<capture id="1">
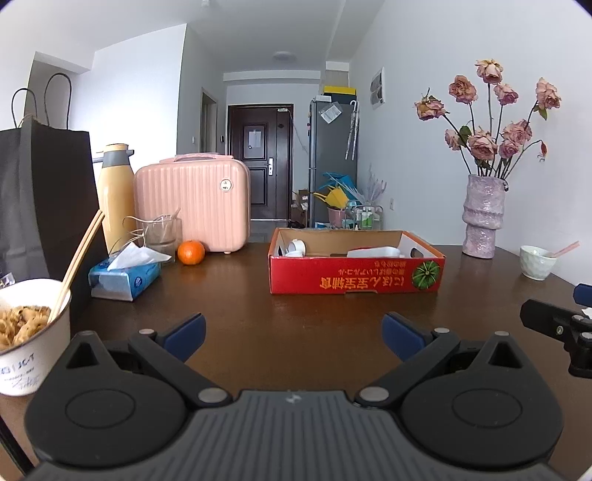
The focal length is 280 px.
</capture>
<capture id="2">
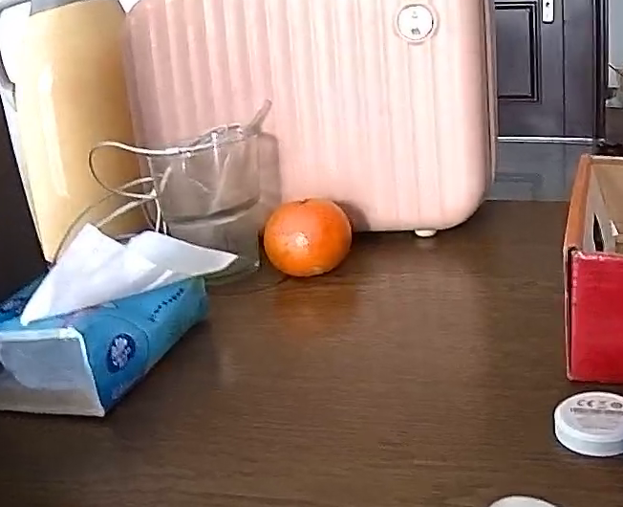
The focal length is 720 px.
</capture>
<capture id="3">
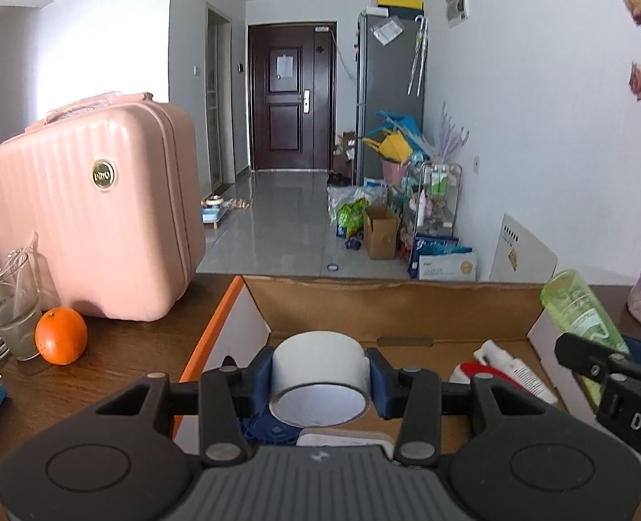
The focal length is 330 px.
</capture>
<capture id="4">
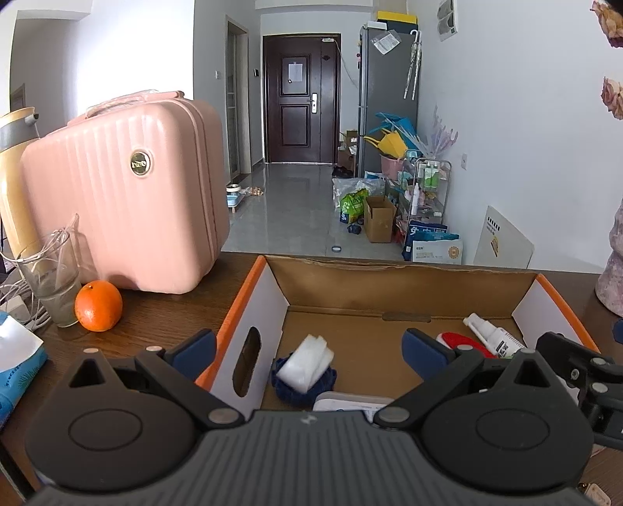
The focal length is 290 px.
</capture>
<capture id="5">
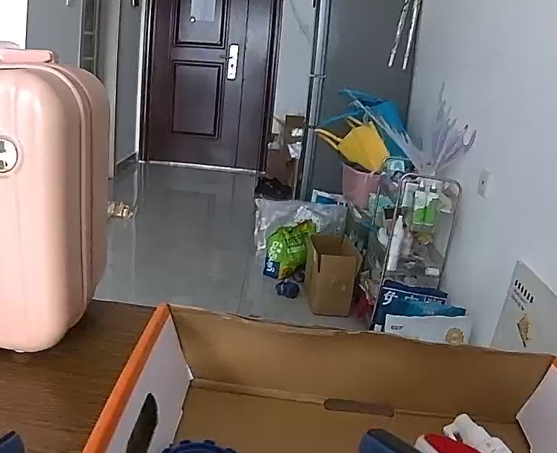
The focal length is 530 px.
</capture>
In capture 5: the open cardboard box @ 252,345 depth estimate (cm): 38.6
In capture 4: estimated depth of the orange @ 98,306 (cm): 26.2
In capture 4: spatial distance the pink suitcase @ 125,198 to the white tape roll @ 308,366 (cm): 25.3
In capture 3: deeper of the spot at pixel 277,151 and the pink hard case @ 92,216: spot at pixel 277,151
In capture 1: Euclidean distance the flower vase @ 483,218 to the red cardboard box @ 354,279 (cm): 48.6
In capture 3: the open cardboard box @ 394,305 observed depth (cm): 30.4
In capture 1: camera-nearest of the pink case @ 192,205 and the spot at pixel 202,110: pink case @ 192,205
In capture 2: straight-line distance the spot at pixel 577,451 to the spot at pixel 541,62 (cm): 463.6
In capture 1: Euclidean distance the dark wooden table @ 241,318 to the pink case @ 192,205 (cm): 35.9
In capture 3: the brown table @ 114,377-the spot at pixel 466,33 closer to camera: brown table @ 114,377
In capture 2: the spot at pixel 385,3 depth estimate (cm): 51.3
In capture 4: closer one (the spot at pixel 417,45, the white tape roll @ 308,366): white tape roll @ 308,366
